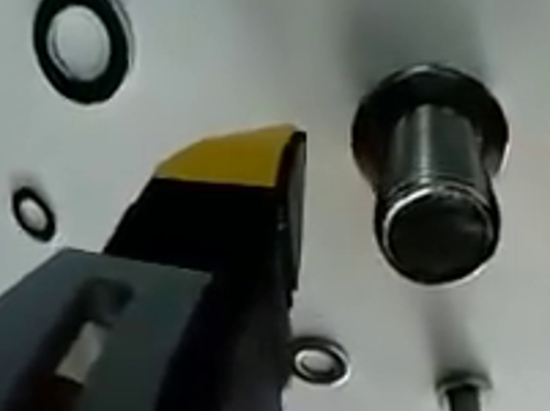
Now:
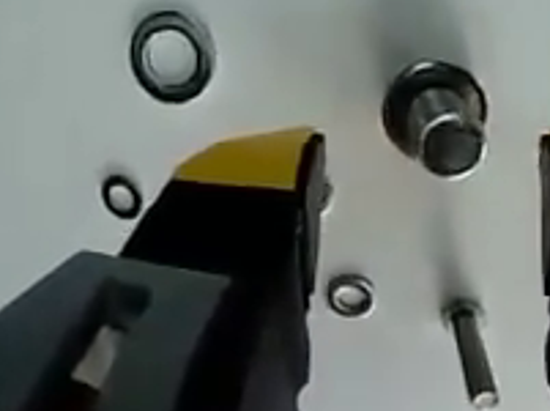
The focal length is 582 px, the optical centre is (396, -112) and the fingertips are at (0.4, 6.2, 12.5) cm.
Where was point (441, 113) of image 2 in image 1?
[425, 182]
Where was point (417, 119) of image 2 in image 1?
[399, 157]
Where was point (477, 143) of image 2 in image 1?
[476, 231]
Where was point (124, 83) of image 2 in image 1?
[33, 76]
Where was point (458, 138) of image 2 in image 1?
[447, 224]
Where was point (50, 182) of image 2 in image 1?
out of view
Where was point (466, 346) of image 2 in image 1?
out of view
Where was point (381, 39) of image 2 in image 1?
[365, 33]
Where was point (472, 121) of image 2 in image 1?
[469, 186]
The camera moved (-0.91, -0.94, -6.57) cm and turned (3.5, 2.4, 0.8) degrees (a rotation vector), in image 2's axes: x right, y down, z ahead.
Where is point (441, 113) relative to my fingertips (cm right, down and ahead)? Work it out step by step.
Match in image 1: (425, 182)
Lens distortion: large, but it has little effect on this depth
Corrected for the turn = (425, 182) rotated by (-3.5, -2.4, -0.8) degrees = (406, 227)
Shift in y = 227 - 113 = 114 px
Pixels from centre = 227 - (-112) = 339 px
Depth = (focal length * move down - pixels from centre * move ahead) / shift = (582 * (-0.94) - 339 * (-6.57)) / 114 = (-547.08 - (-2227.23)) / 114 = 1680.15 / 114 = 14.7 cm
Right of the camera ~ 1.2 cm
Down from the camera ~ 6.0 cm
Offset = (right, down, depth) - fingertips = (1.2, 6.0, 14.7) - (0.4, 6.2, 12.5) = (0.8, -0.2, 2.2) cm
Between the fingers? no
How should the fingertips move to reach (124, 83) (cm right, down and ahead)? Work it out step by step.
Match in image 1: (33, 76)
Lens distortion: too large to triangulate
Estimated depth ~ 20.3 cm
Right of the camera ~ -10.8 cm
Down from the camera ~ 7.7 cm
Offset = (right, down, depth) - fingertips = (-10.8, 7.7, 20.3) - (0.4, 6.2, 12.5) = (-11.2, 1.5, 7.8) cm
Between the fingers? no
